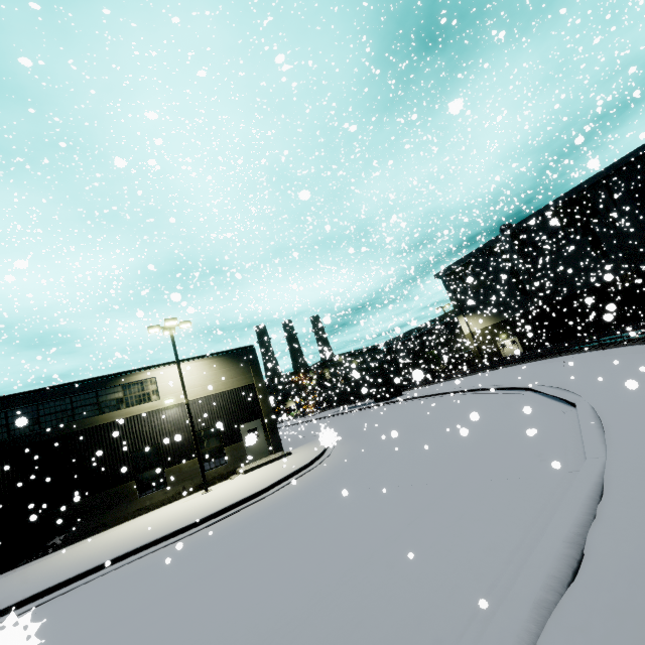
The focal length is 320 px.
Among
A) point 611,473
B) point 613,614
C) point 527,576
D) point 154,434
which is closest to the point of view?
point 613,614

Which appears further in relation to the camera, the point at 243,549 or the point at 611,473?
the point at 243,549

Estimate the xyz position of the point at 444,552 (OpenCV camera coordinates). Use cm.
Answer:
(206, 388, 543)

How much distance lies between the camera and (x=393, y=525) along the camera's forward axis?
23.0ft

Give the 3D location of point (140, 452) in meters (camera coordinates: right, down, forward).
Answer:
(-10.55, 7.51, 18.70)

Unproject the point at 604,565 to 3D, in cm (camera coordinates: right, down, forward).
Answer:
(322, 278, 369)

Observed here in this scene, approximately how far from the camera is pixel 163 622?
6043 mm

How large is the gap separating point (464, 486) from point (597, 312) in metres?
40.0

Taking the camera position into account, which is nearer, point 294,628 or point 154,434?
point 294,628

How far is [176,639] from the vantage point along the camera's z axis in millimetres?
5375

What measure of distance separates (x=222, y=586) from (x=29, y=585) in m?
8.73

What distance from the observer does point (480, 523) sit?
235 inches

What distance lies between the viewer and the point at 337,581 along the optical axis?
18.4 ft

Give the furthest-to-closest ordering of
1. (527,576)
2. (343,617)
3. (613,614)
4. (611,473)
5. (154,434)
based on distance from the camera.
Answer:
(154,434) > (611,473) > (343,617) > (527,576) > (613,614)

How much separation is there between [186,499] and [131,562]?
825cm

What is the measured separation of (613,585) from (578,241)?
4406cm

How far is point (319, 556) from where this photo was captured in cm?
668

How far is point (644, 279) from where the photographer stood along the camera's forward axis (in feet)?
107

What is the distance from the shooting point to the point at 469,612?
4012mm

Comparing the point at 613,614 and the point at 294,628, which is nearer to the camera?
the point at 613,614

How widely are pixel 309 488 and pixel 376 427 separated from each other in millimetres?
10324

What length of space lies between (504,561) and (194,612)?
5615 millimetres

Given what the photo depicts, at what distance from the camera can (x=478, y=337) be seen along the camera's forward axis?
1930 inches
